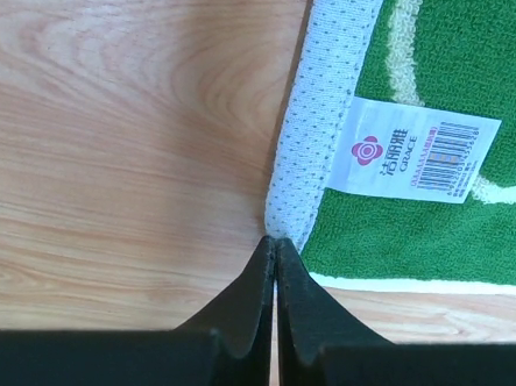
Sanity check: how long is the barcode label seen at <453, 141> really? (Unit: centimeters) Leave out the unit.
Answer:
2.3
